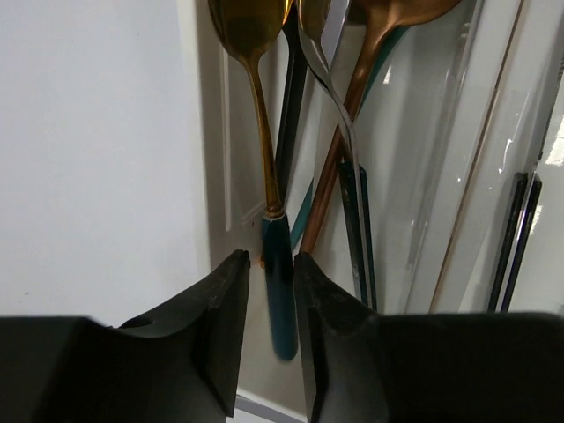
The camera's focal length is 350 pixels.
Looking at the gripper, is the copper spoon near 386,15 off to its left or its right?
Easy: right.
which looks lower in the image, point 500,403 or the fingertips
Point 500,403 is lower in the image.
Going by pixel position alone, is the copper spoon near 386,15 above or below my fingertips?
The copper spoon near 386,15 appears above the fingertips in the frame.
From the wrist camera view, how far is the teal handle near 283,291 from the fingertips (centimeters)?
Close to 1.9 centimeters.
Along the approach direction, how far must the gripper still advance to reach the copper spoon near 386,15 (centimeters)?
3.7 centimeters in the pointing direction.
